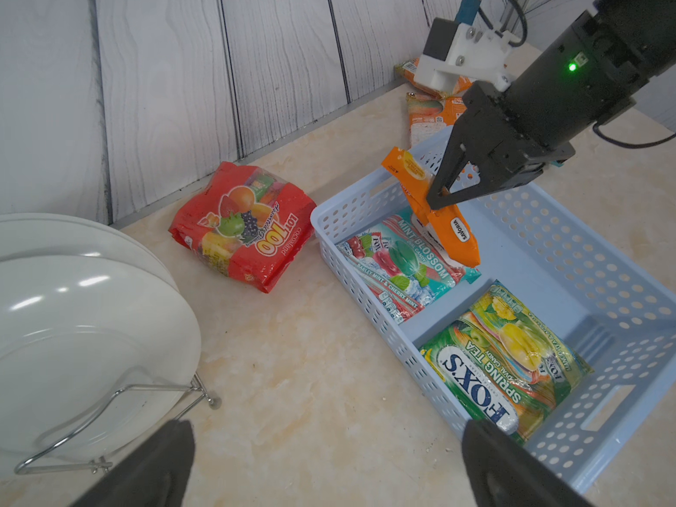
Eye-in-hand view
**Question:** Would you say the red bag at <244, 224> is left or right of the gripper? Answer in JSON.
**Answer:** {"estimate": "left"}

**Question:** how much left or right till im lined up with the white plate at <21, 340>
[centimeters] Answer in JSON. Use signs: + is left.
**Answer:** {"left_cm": 18.8}

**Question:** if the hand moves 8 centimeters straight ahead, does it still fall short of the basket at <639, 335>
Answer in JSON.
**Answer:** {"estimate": true}

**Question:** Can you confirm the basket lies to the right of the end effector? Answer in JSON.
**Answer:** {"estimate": true}

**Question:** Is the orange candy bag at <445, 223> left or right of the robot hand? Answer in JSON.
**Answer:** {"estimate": "right"}

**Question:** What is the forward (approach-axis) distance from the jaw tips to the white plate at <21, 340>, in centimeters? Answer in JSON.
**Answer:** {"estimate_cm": 8.0}

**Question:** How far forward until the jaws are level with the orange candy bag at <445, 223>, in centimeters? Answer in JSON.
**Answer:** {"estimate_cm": 21.1}

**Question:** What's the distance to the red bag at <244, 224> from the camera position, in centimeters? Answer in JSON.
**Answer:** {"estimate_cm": 37.1}

